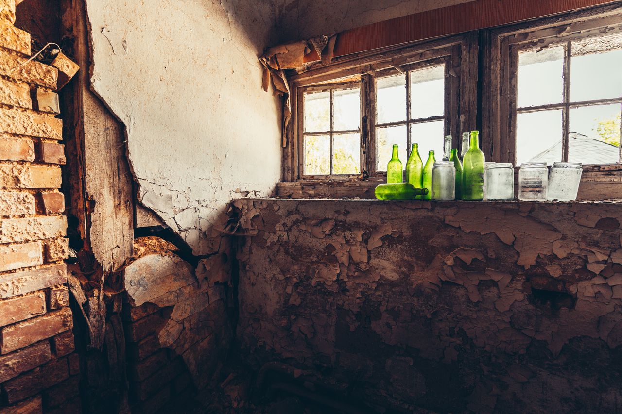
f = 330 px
How far apart are the tall green bottle @ (473, 170) and the clear glass jar @ (564, 181) in real space, point to point? Tell me briefly.
Answer:
roughly 0.3 m
i need the depth for point (574, 145)
Tell me briefly.
Answer:
Looks like 1.6 m.
I want to know how far point (157, 26) is from the camera. Tell me briefly.
Answer:
Approximately 1.4 m.
depth from camera for the clear glass jar @ (564, 181)
Tell me briefly.
Answer:
Looks like 1.3 m.
What's the camera-distance offset of point (612, 151) beyond point (37, 307)? Answer in a sentence.
Answer:
Point (612, 151) is farther by 0.4 m.
what is distance of the glass jar with lid @ (443, 181) to the camera
Answer in a sentence.
Answer:
Its depth is about 1.4 m.
